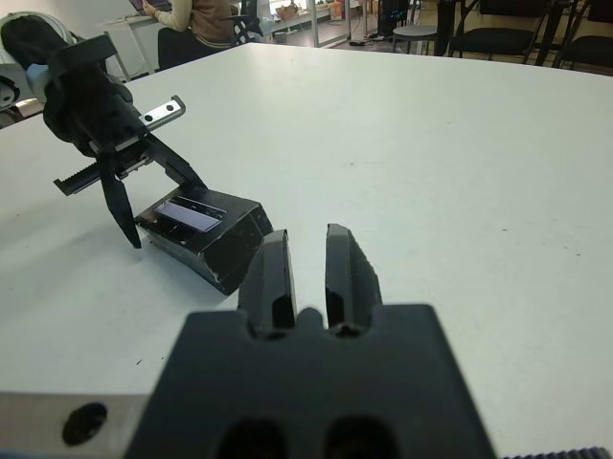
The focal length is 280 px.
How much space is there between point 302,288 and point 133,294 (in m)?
0.129

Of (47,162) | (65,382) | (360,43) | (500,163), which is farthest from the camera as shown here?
(360,43)

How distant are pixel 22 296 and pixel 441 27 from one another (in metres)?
2.519

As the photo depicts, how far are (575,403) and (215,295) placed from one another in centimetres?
21.4

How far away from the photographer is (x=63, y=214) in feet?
1.000

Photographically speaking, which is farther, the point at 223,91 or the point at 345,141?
the point at 223,91

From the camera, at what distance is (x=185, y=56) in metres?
2.083

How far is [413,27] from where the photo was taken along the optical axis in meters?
2.164

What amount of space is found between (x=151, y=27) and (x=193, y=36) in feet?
3.022

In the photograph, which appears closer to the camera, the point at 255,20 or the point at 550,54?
the point at 550,54

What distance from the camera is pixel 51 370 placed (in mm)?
177

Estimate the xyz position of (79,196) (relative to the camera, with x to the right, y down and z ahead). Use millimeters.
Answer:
(-278, -57, 329)

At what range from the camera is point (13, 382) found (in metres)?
0.173

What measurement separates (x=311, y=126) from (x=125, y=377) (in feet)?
1.126

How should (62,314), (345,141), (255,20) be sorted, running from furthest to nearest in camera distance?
1. (255,20)
2. (345,141)
3. (62,314)

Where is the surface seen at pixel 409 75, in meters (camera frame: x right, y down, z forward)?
(0.160, -0.293, 0.488)

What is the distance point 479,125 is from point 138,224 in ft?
1.229

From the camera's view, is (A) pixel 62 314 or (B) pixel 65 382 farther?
(A) pixel 62 314

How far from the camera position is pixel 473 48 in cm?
180.5

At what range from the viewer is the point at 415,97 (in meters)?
0.417

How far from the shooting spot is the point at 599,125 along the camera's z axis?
0.307 meters

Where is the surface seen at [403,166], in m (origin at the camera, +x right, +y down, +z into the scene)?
(0.089, -0.081, 0.292)

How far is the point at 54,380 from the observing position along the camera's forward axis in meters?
0.172
